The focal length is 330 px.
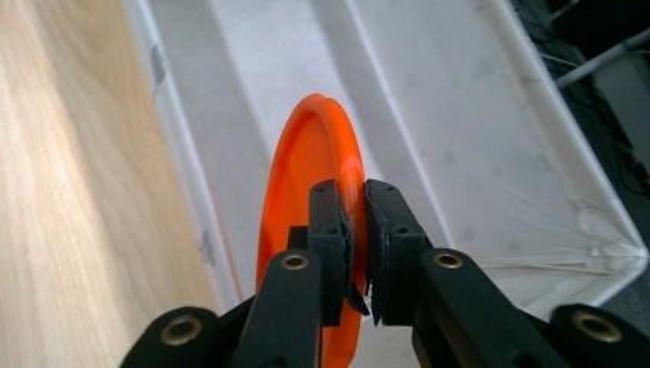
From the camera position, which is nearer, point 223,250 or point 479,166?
point 223,250

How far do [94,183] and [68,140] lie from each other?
4.9 cm

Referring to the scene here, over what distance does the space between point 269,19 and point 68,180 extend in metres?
0.28

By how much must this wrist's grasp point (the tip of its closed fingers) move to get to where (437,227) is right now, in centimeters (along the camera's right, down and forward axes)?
(13.2, 4.8, 30.2)

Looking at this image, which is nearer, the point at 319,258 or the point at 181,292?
the point at 319,258

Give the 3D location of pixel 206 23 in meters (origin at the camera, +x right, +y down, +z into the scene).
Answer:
(-0.138, -0.187, 0.387)

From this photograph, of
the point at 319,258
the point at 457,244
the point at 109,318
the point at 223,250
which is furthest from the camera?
the point at 457,244

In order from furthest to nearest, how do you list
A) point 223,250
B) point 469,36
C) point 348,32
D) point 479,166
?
point 348,32, point 479,166, point 469,36, point 223,250

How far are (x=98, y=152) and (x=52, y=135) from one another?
0.04m

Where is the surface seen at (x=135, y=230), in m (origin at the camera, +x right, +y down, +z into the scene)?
(-0.177, 0.044, 0.312)

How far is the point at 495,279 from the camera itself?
0.33 meters

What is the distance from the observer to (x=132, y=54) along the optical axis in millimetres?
353

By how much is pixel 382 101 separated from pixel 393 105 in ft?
0.05

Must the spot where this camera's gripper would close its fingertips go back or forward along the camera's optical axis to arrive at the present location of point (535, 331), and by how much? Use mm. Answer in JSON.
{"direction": "back", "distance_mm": 59}

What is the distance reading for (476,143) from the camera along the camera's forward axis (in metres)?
0.34

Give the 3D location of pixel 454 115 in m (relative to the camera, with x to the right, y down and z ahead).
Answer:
(0.141, -0.074, 0.361)

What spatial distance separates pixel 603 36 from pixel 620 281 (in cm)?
184.4

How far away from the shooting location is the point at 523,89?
283mm

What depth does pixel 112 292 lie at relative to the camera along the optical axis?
0.965 feet

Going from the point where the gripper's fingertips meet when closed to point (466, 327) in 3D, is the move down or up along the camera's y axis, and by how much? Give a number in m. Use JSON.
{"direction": "down", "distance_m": 0.017}

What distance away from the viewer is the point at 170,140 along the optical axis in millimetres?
176

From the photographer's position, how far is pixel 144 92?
1.139ft

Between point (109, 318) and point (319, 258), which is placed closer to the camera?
point (319, 258)

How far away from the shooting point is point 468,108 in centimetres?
34.2

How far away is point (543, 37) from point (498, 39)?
179.9 cm

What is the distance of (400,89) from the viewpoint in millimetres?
424

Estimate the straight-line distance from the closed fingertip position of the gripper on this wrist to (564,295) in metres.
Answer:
0.23
